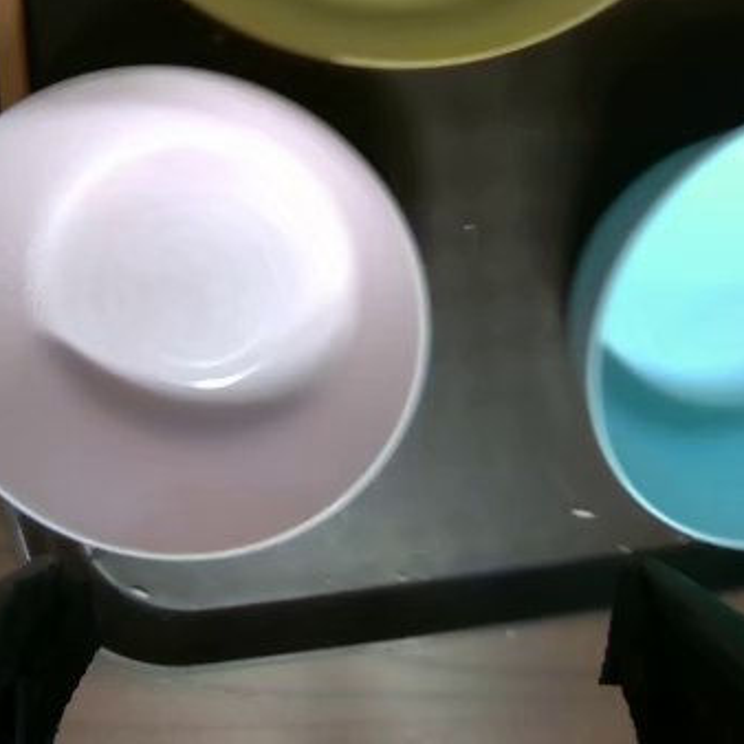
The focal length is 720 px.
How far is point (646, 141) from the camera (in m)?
0.20
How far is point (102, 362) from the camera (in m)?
0.21
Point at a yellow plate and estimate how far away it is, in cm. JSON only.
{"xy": [353, 7], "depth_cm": 18.4}
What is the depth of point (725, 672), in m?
0.07
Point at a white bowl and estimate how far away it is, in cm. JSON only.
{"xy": [166, 293], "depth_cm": 20.7}
